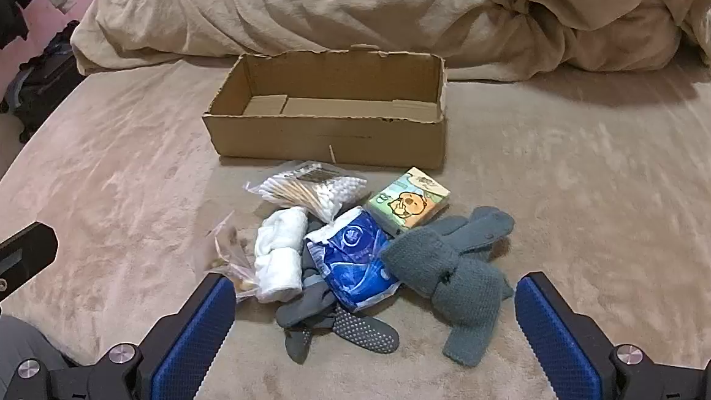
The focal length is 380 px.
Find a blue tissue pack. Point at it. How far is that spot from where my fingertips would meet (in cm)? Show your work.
Where the fingertips would meet: at (378, 274), depth ~ 12.9 cm
Blue tissue pack: at (344, 250), depth ~ 29.1 cm
Ahead = object depth - fingertip depth = 29.1 - 12.9 = 16.2 cm
Right of the fingertips ~ -2.5 cm
Down from the fingertips ~ 2.7 cm
Straight-line distance = sqrt(ahead**2 + right**2 + down**2) = sqrt(16.2**2 + (-2.5)**2 + 2.7**2) = 16.6 cm
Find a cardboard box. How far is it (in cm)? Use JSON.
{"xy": [392, 106], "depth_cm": 46.1}
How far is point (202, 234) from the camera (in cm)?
34.8
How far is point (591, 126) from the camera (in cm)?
42.8
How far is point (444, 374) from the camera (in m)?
0.257
